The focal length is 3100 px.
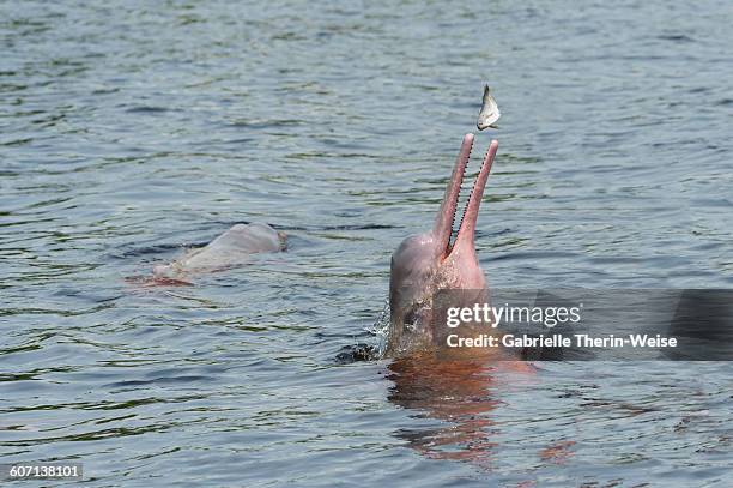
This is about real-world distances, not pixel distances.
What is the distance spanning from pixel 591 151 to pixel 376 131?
4194 mm

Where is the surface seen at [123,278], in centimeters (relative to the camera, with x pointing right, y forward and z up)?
(-180, 2308, -26)

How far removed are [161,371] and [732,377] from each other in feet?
11.7

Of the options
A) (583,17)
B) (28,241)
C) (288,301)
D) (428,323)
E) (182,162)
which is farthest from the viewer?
(583,17)

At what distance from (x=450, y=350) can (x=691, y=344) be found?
199 centimetres

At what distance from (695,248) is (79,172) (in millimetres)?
10323

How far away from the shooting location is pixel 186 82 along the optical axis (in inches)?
1650

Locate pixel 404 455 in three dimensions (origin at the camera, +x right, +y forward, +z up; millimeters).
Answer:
(169, 13937, -947)

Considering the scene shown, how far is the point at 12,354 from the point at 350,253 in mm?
6109

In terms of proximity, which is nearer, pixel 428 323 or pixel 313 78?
pixel 428 323

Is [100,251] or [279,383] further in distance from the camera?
[100,251]

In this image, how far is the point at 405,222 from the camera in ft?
87.5

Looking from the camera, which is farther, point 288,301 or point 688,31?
point 688,31

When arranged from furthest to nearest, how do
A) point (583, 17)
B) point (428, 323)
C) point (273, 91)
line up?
point (583, 17) → point (273, 91) → point (428, 323)

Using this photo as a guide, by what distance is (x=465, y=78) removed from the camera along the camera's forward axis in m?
41.7

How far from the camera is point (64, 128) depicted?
36.2 meters

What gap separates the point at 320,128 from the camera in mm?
35844

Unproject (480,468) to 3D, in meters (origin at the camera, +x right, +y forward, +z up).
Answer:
(0.49, 13.33, -0.96)

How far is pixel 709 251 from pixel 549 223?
307 cm

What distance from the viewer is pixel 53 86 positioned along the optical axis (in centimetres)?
4106

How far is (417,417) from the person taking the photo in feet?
49.2

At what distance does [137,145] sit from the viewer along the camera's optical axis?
113 ft

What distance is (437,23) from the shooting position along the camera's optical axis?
5056cm
